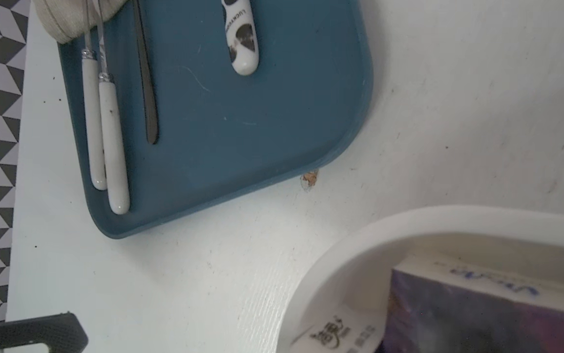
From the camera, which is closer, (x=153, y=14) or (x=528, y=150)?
(x=528, y=150)

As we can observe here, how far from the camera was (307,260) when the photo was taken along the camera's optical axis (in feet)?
0.536

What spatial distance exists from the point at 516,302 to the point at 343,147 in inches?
3.60

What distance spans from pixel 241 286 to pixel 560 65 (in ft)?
0.536

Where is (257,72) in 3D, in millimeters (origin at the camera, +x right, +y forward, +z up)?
(-13, 179, 49)

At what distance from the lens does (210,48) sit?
198 mm

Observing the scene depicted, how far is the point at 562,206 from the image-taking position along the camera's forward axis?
118 mm

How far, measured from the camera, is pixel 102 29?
238 millimetres

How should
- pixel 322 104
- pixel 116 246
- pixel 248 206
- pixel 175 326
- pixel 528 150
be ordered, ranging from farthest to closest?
pixel 116 246, pixel 175 326, pixel 248 206, pixel 322 104, pixel 528 150

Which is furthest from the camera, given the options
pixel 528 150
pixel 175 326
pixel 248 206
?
pixel 175 326

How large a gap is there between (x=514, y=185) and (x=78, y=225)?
313mm

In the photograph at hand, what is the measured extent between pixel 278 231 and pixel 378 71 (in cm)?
8.5

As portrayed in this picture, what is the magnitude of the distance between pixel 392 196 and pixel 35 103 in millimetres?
365

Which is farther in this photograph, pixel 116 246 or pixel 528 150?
pixel 116 246

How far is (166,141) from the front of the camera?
0.707ft

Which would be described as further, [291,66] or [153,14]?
[153,14]

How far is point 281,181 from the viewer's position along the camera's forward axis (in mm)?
172

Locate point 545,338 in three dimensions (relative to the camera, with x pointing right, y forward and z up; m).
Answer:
(0.058, 0.072, -0.034)

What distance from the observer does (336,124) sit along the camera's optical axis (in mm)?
157

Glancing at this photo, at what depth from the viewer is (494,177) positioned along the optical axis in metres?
0.128

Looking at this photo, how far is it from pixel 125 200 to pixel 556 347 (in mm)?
234

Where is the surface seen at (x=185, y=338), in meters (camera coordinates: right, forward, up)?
(-0.066, 0.207, -0.103)

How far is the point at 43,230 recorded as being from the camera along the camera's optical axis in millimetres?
323
